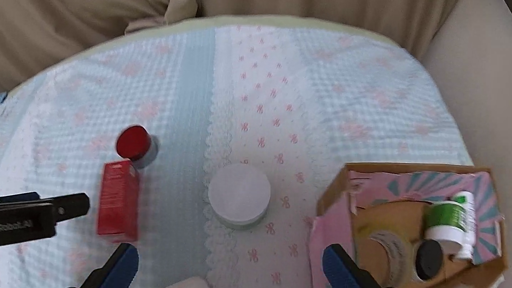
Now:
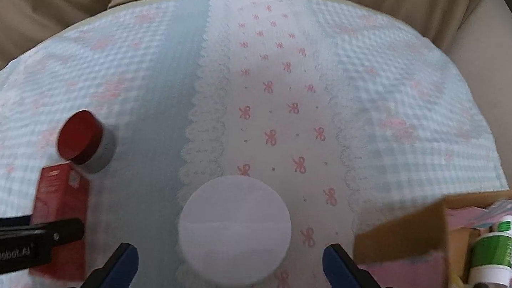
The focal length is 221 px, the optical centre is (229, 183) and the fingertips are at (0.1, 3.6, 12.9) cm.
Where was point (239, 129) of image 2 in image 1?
[240, 138]
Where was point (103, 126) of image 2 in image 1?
[150, 137]
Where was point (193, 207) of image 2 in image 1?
[215, 182]
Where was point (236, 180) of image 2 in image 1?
[240, 167]
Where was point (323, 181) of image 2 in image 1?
[295, 168]
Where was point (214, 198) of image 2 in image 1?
[227, 177]
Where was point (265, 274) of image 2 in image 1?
[259, 224]
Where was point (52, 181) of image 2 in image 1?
[116, 171]
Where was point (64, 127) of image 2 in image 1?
[121, 137]
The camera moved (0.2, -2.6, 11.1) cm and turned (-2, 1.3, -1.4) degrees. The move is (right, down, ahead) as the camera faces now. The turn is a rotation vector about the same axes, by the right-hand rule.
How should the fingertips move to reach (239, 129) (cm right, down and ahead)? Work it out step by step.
Match in image 1: (240, 138)
Lens distortion: small
Without the rotation = (240, 138) rotated by (2, -1.3, 1.4) degrees = (236, 130)
Parallax in x = 236 − 239 = -3 px, too small to triangulate
Depth by eye ≈ 19.4 cm
Right of the camera = (x − centre x) × depth ÷ focal length = (239 − 229) × 19.4 ÷ 221 = 0.9 cm
Down from the camera = (y − centre y) × depth ÷ focal length = (129 − 183) × 19.4 ÷ 221 = -4.7 cm
Offset = (right, down, depth) − fingertips = (0.9, -4.7, 19.4) − (0.1, 3.6, 12.9) = (0.8, -8.3, 6.5) cm
If I closed now, would that point be between the fingertips? no
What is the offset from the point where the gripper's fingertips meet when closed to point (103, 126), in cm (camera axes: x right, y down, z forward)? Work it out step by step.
Match in image 1: (150, 137)
Lens distortion: too large to triangulate
Depth by eye ≈ 18.0 cm
Right of the camera ≈ -12.0 cm
Down from the camera ≈ -5.4 cm
Offset = (right, down, depth) − fingertips = (-12.0, -5.4, 18.0) − (0.1, 3.6, 12.9) = (-12.1, -9.0, 5.1) cm
If I closed now, would that point be between the fingertips? no
